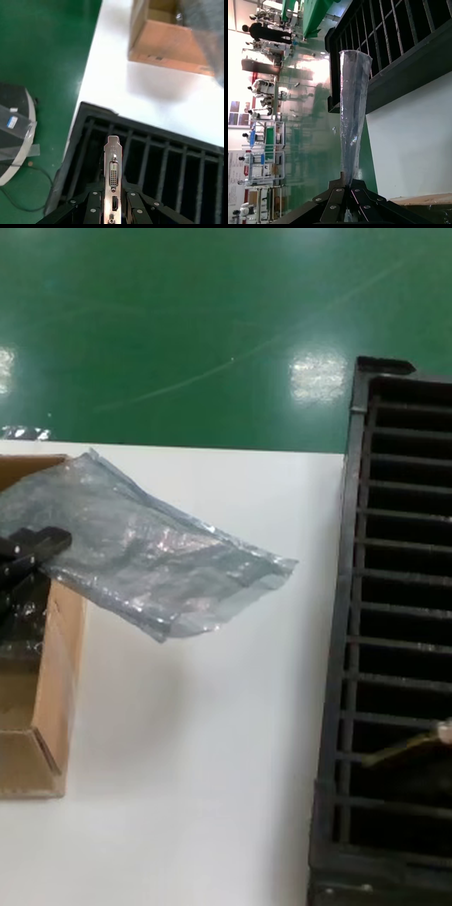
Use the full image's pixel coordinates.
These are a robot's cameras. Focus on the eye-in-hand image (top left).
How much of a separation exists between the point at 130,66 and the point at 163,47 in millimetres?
115

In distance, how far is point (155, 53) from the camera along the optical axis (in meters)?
0.53

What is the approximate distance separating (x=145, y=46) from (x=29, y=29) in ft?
3.97

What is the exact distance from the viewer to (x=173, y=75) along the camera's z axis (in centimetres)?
59.2

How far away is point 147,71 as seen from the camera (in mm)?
579

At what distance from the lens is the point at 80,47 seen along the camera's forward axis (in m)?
1.39

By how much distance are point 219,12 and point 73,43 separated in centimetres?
129.7

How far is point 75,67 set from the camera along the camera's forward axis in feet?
4.36

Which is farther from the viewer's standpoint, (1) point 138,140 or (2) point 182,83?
(2) point 182,83

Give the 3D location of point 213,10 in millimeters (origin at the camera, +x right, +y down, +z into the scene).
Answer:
(129, -129, 238)

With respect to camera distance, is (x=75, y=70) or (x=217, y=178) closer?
(x=217, y=178)

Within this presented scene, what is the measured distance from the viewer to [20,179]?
102.0 centimetres

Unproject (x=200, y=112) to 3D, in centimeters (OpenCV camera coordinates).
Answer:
(26.9, 0.1, 56.6)

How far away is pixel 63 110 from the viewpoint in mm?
1202

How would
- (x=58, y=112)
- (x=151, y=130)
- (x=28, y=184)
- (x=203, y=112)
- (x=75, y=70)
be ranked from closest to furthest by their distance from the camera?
1. (x=151, y=130)
2. (x=203, y=112)
3. (x=28, y=184)
4. (x=58, y=112)
5. (x=75, y=70)

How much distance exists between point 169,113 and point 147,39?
22.1 cm

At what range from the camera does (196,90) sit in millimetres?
588

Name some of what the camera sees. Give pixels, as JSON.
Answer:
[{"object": "bracket", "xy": [113, 179]}]
